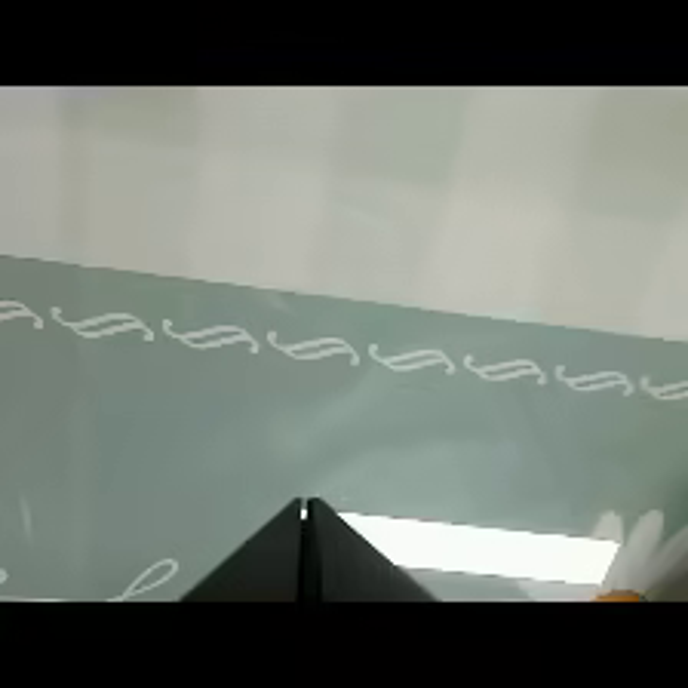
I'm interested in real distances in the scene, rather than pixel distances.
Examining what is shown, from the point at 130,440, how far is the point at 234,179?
10.6cm

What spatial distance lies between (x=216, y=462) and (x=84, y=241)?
0.323ft

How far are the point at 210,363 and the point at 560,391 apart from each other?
0.464ft

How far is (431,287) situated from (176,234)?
94mm

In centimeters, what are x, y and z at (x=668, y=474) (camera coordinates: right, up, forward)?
(16.2, -4.1, 31.0)

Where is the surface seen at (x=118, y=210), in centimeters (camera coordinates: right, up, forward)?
(-6.0, 5.7, 23.4)

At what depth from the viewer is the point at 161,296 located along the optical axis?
249 mm

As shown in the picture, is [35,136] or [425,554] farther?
[425,554]

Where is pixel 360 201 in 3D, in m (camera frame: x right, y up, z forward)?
(0.021, 0.063, 0.243)

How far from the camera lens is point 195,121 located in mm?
225

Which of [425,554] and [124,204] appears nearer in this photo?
[124,204]

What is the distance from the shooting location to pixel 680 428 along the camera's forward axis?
0.30 meters

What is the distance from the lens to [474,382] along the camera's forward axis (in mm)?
279

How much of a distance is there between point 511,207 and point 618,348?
0.254 ft

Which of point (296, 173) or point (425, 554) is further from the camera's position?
point (425, 554)

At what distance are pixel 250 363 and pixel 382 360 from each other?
5.1 cm

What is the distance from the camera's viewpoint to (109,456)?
272 mm

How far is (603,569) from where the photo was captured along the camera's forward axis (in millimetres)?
332

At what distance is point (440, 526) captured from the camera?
308 millimetres

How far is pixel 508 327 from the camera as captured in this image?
10.66 inches

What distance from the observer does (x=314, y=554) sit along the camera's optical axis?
167 millimetres
